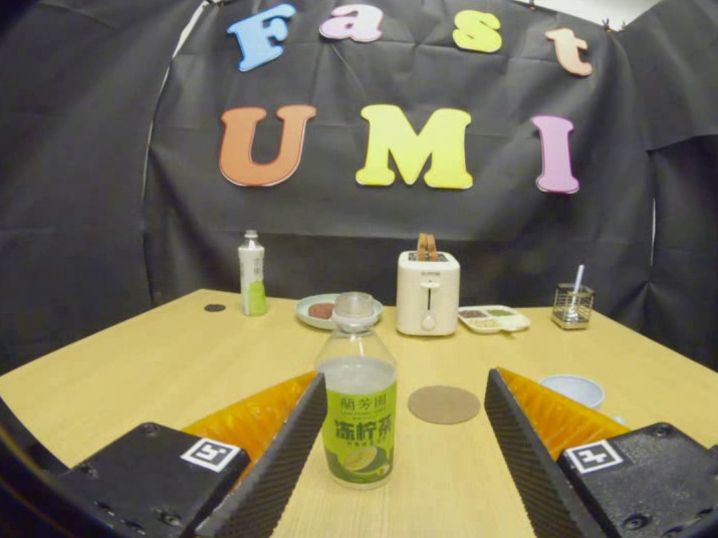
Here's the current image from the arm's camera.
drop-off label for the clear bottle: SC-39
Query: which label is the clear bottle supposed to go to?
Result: It should go to SC-39.
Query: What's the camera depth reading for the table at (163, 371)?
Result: Roughly 15.5 inches.
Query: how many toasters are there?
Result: just one
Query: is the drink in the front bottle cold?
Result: Can't tell its temperature from a photo.
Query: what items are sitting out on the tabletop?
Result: bottles, toaster, plate, divided tray, bowl, wire basket, round mats
